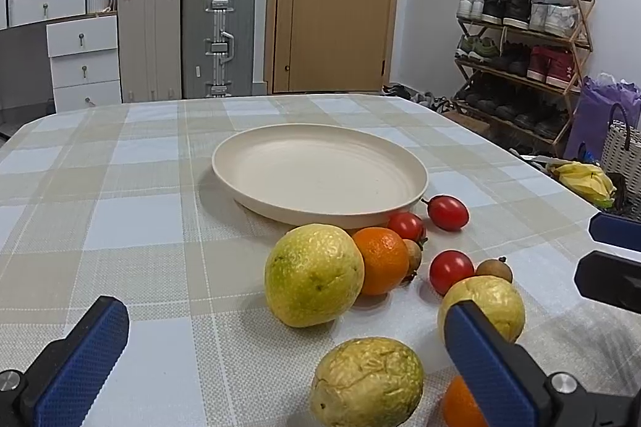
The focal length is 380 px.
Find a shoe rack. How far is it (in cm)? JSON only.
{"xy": [578, 43], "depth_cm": 138.2}
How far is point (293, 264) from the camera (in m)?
0.222
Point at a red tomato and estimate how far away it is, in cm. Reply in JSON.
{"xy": [451, 266], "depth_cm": 26.3}
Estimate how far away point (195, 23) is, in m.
2.145
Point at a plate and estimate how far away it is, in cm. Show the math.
Position in the image: (297, 174)
Endpoints: (213, 169), (427, 181)
Apparent size = √((427 - 213)² + (181 - 169)²) = 214 px
True size ≈ 23.4 cm
Depth = focal length · true size / apparent size = 380 · 23.4 / 214 = 41.6 cm
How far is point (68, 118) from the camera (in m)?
0.624
